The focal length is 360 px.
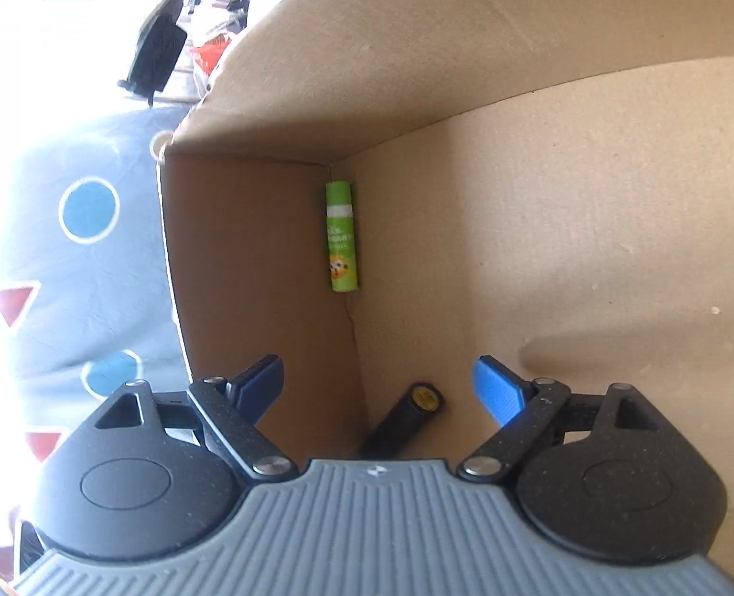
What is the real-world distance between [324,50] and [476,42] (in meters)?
0.06

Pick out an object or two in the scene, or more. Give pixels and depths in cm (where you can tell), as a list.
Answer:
- black cylinder (405, 423)
- cardboard box (539, 186): 16.5 cm
- green tube (342, 237)

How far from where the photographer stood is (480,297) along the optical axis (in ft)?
0.66

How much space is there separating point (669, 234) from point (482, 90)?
118 millimetres

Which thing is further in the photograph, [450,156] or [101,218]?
[101,218]

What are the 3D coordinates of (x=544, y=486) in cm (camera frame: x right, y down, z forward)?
(2.9, 3.2, 4.9)

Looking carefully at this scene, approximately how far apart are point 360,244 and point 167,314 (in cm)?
111.7

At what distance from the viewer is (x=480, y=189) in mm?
187

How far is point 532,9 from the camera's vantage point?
8.4 cm

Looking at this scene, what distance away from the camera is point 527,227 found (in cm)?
17.4

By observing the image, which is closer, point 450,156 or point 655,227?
point 655,227

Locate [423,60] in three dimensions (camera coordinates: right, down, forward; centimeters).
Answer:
(2.3, -9.9, 12.5)

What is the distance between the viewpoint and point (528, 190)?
16.9cm

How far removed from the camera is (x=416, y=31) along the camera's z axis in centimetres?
10.4

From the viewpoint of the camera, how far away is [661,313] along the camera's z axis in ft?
0.43

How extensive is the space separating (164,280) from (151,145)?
1.614ft

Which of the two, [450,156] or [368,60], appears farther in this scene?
[450,156]

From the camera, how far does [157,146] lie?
3.463 feet
